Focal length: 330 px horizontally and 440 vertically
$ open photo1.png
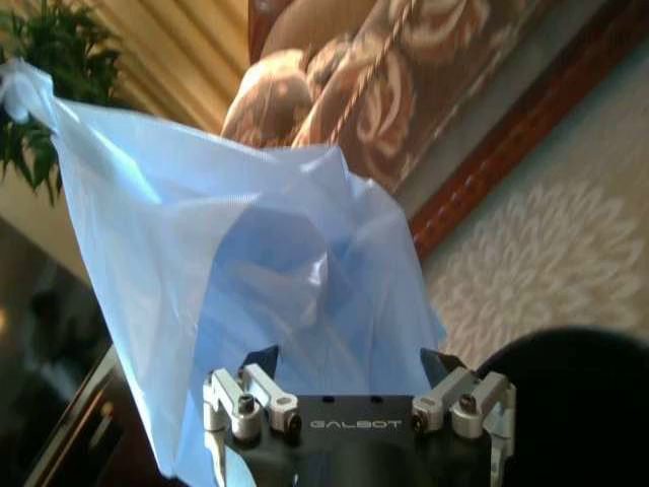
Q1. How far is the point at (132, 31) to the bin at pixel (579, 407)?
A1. about 2.68 metres

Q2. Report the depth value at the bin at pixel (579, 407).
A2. about 0.31 metres

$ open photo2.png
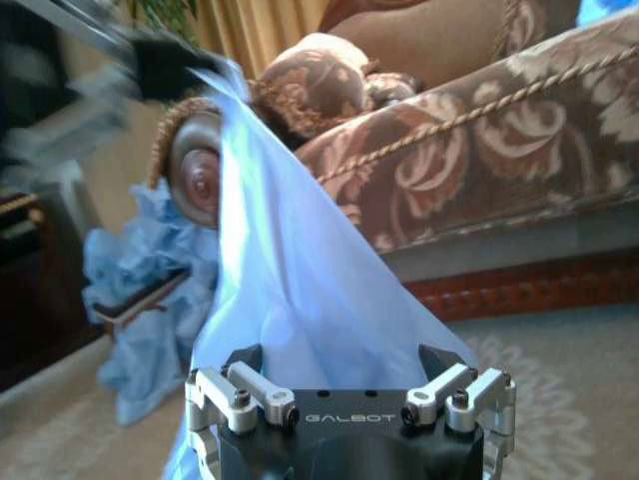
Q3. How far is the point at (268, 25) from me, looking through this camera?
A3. about 2.29 metres

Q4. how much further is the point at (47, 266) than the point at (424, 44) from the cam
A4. about 0.34 metres

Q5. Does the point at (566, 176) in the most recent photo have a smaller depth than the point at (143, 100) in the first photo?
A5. yes

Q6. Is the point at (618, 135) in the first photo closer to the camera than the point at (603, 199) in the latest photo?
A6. no

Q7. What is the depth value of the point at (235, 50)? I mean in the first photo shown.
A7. about 2.21 metres

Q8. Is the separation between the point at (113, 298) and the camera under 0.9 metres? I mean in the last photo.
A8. no

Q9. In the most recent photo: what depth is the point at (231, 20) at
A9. about 2.34 metres

